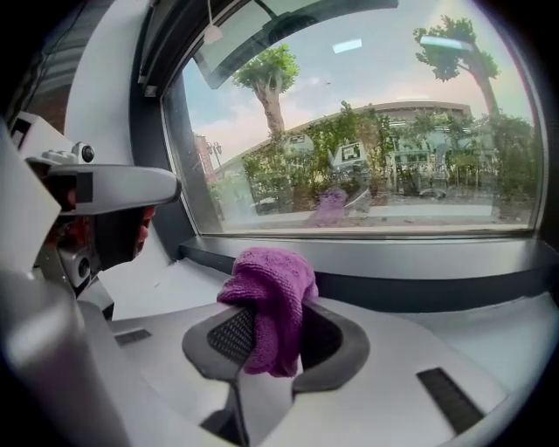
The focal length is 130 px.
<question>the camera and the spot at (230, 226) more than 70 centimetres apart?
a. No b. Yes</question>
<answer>a. No</answer>
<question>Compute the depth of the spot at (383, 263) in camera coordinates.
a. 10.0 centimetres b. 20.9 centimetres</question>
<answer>a. 10.0 centimetres</answer>
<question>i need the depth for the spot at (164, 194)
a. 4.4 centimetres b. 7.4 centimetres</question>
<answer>b. 7.4 centimetres</answer>
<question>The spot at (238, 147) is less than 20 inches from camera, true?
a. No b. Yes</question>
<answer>b. Yes</answer>
